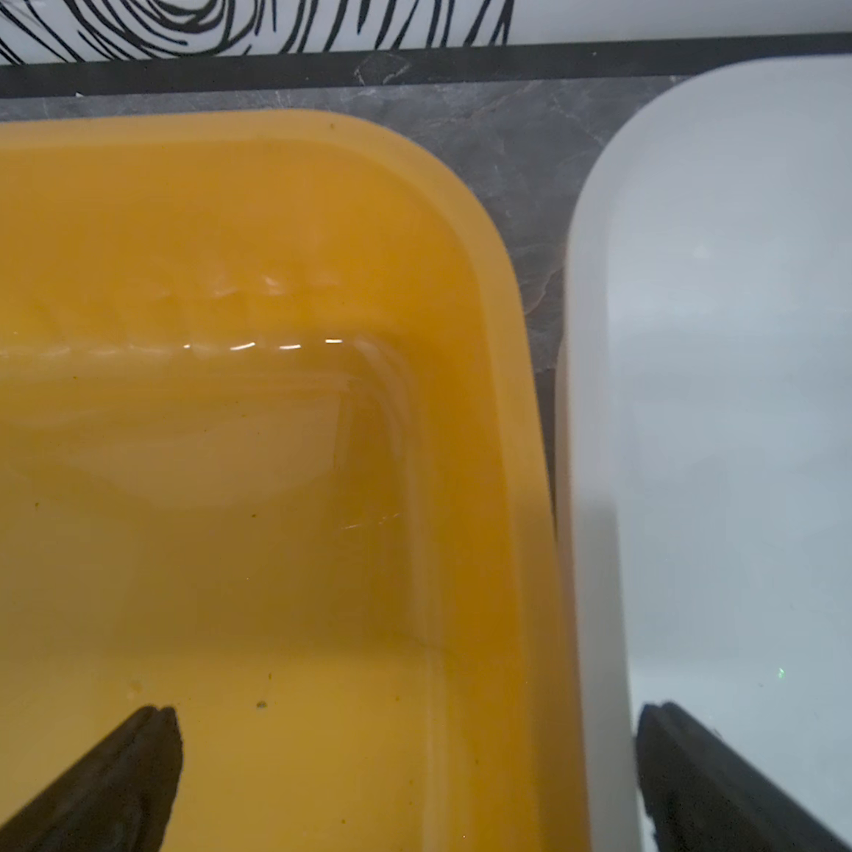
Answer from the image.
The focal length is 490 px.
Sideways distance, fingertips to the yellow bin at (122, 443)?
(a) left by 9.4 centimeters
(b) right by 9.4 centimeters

(a) left by 9.4 centimeters

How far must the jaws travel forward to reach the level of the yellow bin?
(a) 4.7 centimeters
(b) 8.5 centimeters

(b) 8.5 centimeters

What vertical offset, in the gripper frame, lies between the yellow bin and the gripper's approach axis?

Up by 1.4 centimeters.

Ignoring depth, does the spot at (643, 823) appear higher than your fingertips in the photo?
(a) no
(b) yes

(a) no

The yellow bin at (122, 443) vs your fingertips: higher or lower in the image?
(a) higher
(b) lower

(a) higher

